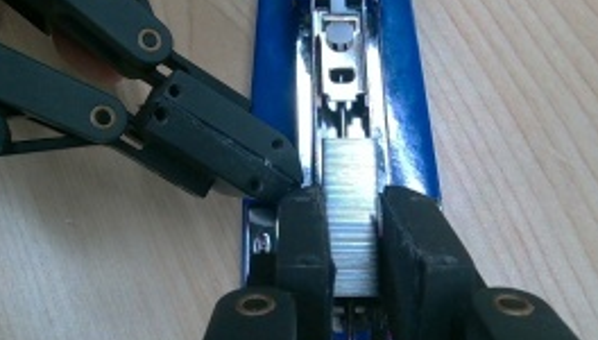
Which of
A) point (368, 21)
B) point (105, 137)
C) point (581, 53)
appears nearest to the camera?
point (105, 137)

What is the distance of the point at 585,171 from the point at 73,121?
0.143 meters

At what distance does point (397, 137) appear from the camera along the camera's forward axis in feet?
0.469

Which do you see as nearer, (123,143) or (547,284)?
(123,143)

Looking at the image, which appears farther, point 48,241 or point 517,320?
point 48,241

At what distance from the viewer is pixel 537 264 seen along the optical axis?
0.464 ft

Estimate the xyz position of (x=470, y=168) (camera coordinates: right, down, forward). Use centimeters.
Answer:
(5.3, 0.0, 15.2)

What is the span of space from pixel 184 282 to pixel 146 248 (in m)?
0.016

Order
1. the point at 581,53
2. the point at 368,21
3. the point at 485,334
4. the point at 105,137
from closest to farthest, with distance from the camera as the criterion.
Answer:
the point at 485,334 → the point at 105,137 → the point at 368,21 → the point at 581,53

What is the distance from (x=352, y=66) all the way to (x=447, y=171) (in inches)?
2.02

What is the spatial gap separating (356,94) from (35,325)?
4.48 inches

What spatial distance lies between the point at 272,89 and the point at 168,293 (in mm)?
68

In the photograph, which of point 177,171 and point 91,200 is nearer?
point 177,171

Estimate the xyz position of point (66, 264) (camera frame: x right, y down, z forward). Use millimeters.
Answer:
(-70, 28, 148)

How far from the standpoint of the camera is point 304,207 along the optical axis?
85 mm

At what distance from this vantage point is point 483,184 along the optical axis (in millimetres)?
150

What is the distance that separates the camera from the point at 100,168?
157mm

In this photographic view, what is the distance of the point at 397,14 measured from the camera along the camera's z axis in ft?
0.511

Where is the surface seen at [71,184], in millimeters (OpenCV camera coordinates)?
(-71, 5, 156)

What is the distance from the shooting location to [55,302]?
14.4 centimetres

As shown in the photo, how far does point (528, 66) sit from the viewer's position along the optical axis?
6.37 inches

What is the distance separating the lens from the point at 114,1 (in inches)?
4.11
